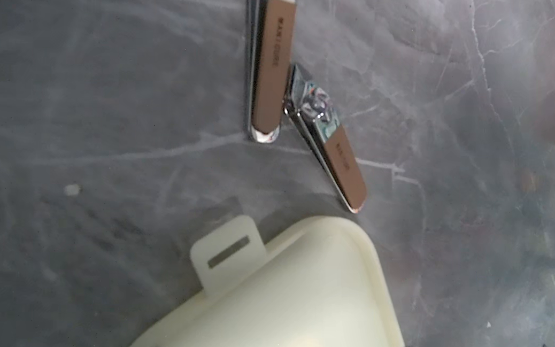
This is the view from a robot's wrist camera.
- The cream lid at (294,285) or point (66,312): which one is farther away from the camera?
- I think the cream lid at (294,285).
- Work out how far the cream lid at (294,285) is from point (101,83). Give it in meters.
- Looks like 0.086 meters.
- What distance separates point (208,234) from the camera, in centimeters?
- Point (208,234) sits about 10.9 centimeters away.
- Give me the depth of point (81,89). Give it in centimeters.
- Maybe 8.6 centimeters.
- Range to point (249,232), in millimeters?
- The depth is 117 millimeters.
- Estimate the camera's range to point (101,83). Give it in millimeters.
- Roughly 88 millimeters.
